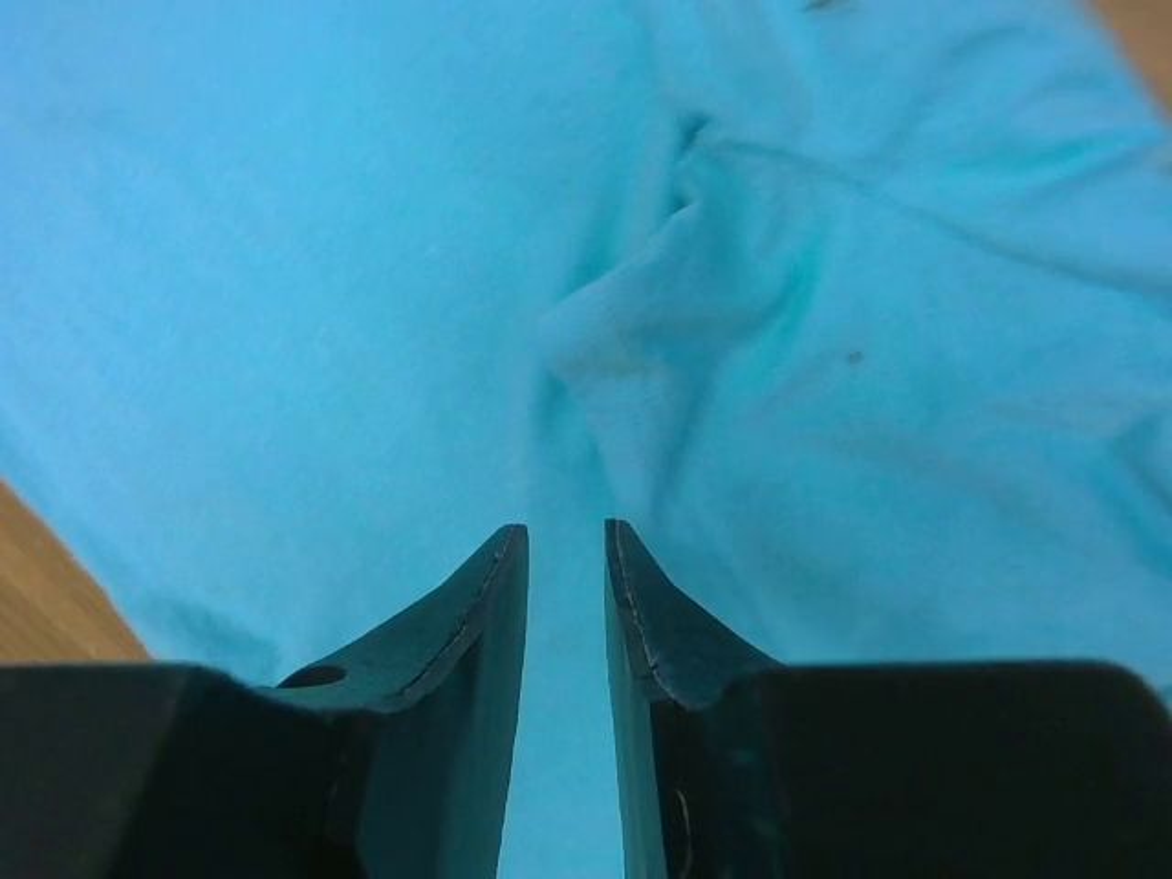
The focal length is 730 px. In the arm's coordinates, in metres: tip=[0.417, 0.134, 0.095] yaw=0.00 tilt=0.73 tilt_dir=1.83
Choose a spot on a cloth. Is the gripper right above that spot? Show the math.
Cloth: pixel (792, 284)
Spot straight below the gripper: (614, 482)
Gap right in the picture ≈ 0.045 m
Gap up in the picture ≈ 0.052 m
Picture right, in the arm's axes = (cos(yaw), sin(yaw)) = (cos(0.00), sin(0.00)) = (1.000, 0.000)
Picture up, in the arm's axes = (-sin(yaw), cos(yaw)) = (0.000, 1.000)
Move = gap right * picture right + gap up * picture up = 0.045 * (1.000, 0.000) + 0.052 * (0.000, 1.000) = (0.045, 0.052) m
Target = tip + move = (0.417, 0.134) + (0.045, 0.052) = (0.462, 0.186) m
Length of the move = sqrt(0.045^2 + 0.052^2) = 0.069 m
Lined up (within 0.02 m)? 0.069 >= 0.02, so no
